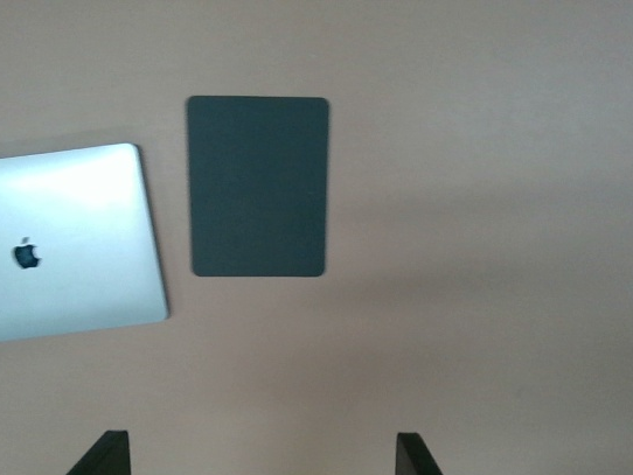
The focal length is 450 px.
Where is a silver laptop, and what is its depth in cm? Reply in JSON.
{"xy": [34, 245], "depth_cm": 52.8}
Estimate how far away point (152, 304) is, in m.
0.553
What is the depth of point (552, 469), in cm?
64.7
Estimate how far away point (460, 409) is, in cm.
61.6
